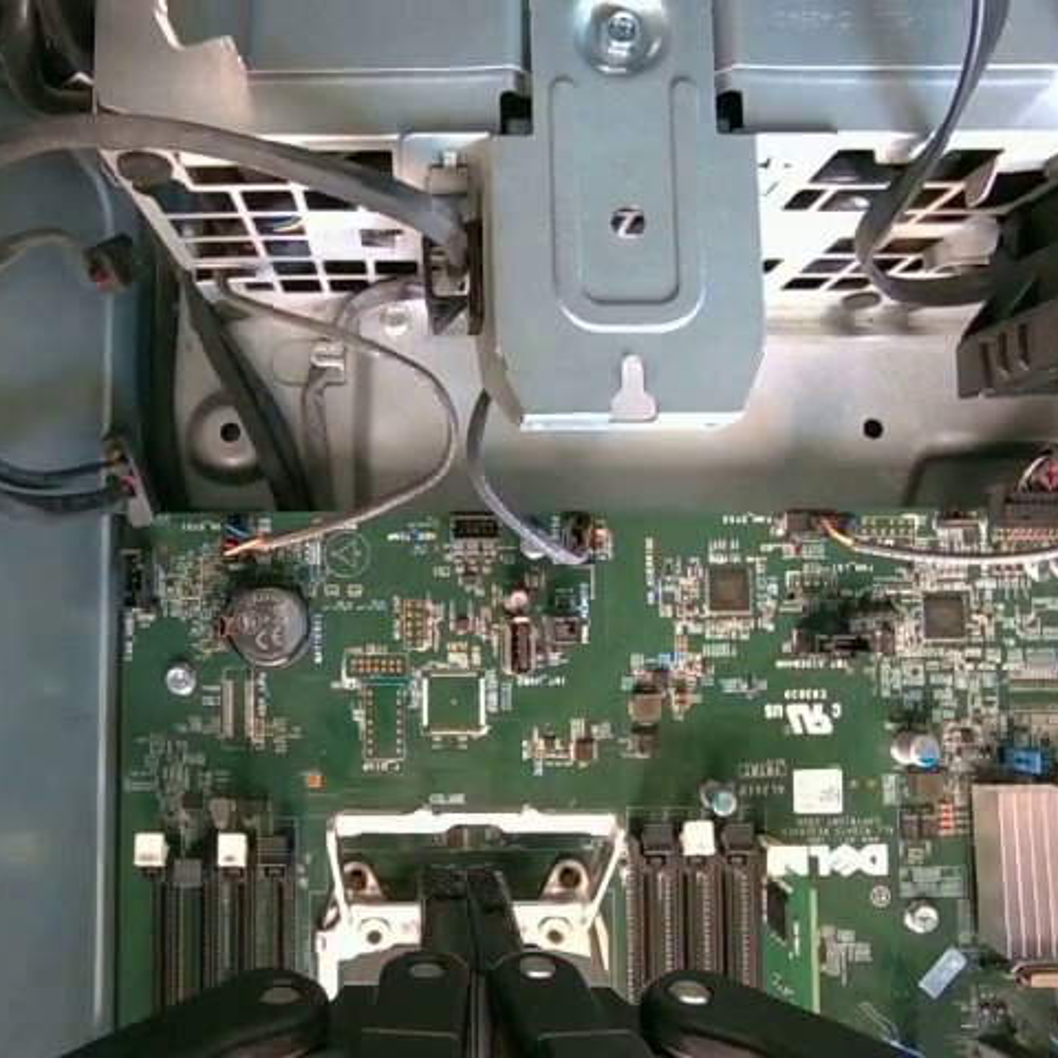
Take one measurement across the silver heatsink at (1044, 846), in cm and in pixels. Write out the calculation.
Real span ≈ 4.4 cm
Edges: (1044, 785), (1044, 959)
Apparent span = 959 - 785 = 174 px
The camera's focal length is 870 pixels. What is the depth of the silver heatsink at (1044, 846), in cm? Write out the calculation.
Distance from the camera = focal length × real span / apparent span = 870 × 4.4 / 174 = 22.0 cm
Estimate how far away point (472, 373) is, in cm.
25.2
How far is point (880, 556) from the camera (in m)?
0.234
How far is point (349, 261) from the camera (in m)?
0.222
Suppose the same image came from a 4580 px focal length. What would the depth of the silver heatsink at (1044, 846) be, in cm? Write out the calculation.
Distance from the camera = focal length × real span / apparent span = 4580 × 4.4 / 174 = 115.8 cm
